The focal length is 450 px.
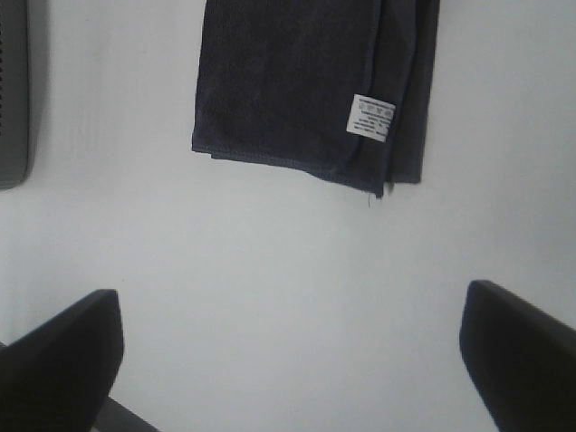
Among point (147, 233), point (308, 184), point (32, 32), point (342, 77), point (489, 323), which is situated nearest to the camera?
point (489, 323)

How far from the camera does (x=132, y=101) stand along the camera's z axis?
17.53 inches

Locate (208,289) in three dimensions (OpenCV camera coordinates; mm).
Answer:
(-71, 66, 410)

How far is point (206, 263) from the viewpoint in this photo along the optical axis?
1.342ft

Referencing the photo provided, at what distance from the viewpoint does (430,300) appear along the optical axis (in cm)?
30.5

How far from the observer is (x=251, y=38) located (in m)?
0.346

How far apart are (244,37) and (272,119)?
0.070 meters

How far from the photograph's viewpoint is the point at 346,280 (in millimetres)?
336

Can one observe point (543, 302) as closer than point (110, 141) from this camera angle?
Yes

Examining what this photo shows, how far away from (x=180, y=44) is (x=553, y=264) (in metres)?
0.340

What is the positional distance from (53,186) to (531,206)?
1.594 ft

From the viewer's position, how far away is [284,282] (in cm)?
36.5

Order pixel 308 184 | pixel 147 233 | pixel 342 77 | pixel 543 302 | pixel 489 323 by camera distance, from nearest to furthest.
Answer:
pixel 489 323 → pixel 543 302 → pixel 342 77 → pixel 308 184 → pixel 147 233

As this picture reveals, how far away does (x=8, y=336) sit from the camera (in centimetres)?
60.4

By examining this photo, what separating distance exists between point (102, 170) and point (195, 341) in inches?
8.02

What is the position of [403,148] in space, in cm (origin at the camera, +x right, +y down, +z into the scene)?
(7.7, -4.6, 30.3)

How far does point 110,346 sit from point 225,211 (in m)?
0.281

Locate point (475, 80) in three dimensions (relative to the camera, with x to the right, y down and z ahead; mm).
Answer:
(116, -84, 280)

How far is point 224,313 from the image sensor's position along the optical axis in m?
0.403

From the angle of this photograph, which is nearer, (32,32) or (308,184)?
(308,184)

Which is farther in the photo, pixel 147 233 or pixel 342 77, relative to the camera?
pixel 147 233

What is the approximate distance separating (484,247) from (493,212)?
0.074ft

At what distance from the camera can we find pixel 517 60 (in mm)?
268
